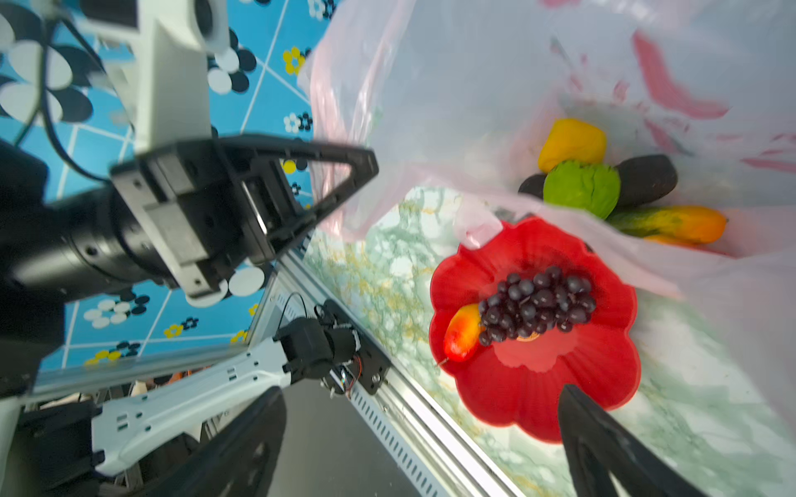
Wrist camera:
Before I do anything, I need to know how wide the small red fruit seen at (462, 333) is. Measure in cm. 4.4 cm
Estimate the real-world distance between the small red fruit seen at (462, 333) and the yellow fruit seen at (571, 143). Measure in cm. 25.6 cm
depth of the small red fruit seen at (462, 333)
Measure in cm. 37.9 cm
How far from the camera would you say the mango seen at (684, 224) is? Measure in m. 0.275 m
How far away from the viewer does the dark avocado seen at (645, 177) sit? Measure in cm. 28.9 cm
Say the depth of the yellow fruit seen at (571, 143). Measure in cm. 32.1 cm
